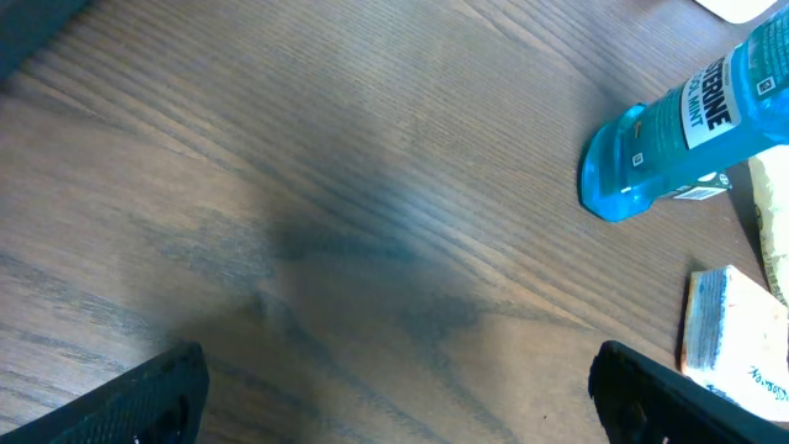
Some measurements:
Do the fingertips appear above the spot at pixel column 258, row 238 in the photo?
no
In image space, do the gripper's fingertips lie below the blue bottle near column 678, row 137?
yes
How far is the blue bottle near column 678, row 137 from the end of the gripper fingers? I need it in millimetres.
~188 mm
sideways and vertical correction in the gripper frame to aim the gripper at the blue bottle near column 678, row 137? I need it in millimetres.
right: 139 mm, up: 24 mm
